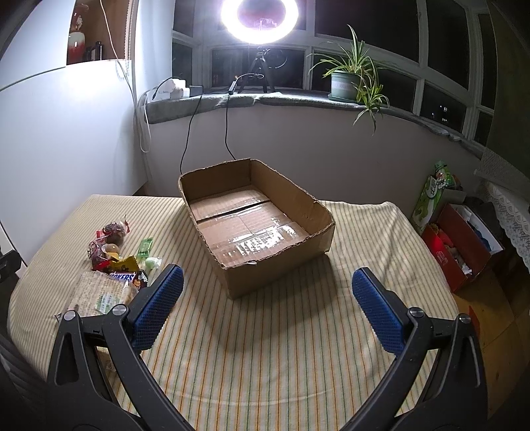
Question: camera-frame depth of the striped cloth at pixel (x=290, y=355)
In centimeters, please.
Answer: 17.3 centimeters

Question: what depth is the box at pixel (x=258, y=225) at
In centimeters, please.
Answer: 34.4 centimeters

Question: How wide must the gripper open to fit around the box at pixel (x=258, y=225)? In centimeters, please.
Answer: 18.5 centimeters

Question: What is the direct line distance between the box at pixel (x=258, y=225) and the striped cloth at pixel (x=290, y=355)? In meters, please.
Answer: 0.216 meters

